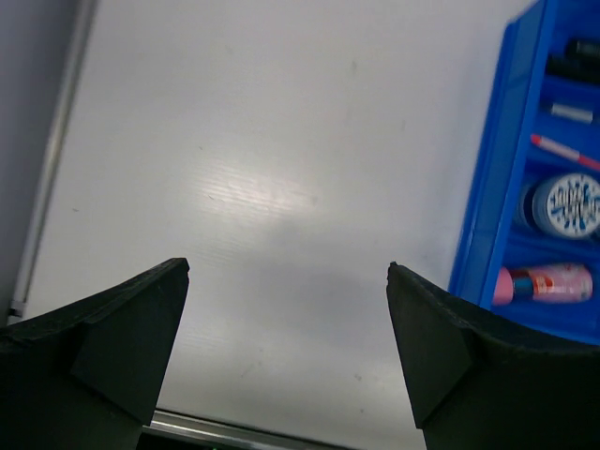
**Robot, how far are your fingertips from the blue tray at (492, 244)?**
0.27 metres

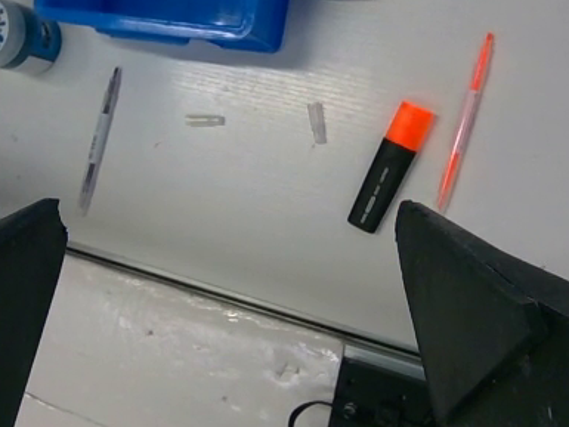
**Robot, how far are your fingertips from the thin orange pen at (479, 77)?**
0.34 metres

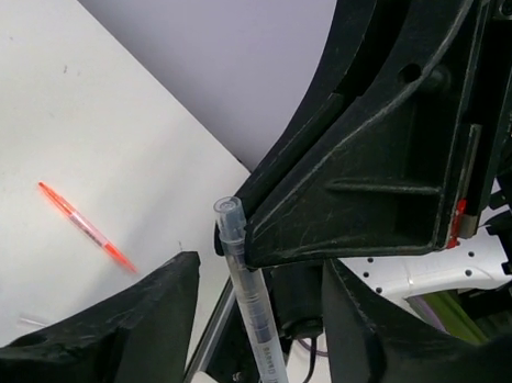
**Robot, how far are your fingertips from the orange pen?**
0.38 metres

